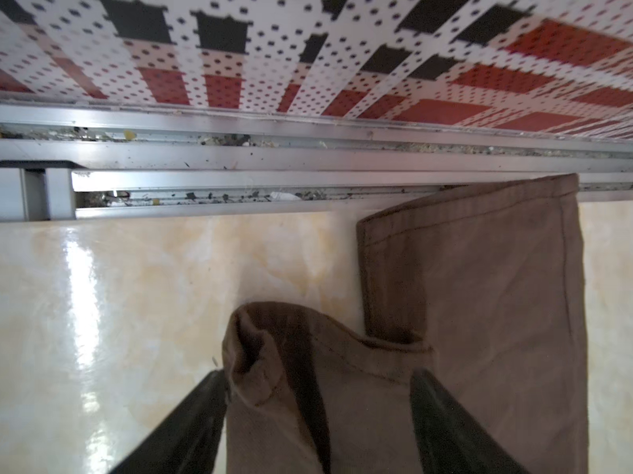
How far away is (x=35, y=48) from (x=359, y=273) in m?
0.18

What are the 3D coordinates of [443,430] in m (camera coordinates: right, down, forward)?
(0.034, 0.049, 0.072)

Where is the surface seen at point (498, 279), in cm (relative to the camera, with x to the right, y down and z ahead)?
(14.2, 3.1, 20.8)

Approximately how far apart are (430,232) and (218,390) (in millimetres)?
154

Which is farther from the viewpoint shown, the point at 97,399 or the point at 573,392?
the point at 573,392

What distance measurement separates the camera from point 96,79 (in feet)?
0.46

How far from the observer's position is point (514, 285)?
0.21 metres

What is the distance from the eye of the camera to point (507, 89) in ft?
0.58

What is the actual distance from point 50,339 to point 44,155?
0.334ft

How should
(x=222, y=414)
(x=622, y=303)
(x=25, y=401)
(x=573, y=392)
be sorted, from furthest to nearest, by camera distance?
(x=622, y=303) → (x=573, y=392) → (x=25, y=401) → (x=222, y=414)

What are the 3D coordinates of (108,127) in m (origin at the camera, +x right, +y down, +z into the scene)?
(-0.129, -0.064, 0.165)

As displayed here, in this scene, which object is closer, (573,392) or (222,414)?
(222,414)

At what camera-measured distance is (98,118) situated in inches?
6.41

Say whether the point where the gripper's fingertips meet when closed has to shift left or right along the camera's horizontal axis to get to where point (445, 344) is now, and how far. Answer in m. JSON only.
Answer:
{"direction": "right", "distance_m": 0.092}

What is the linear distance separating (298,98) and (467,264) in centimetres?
16.3

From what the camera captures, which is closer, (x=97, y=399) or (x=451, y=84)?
(x=97, y=399)

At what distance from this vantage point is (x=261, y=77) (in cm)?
14.6

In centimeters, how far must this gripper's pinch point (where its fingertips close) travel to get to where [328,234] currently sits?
8.3

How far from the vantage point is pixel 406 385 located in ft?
0.41

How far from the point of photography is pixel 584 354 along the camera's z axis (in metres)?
0.24

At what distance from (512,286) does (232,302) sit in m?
0.21

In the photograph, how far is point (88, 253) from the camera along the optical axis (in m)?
0.12

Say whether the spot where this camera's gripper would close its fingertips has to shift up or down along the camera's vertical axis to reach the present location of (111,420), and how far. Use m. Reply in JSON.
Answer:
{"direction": "down", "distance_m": 0.032}

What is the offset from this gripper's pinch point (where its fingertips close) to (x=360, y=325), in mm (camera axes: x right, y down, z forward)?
(28, 3, 75)

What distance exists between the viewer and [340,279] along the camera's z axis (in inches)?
6.47

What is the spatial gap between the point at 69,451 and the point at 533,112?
36.7cm

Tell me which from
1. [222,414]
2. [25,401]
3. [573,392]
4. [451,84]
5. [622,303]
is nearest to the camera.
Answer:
[222,414]
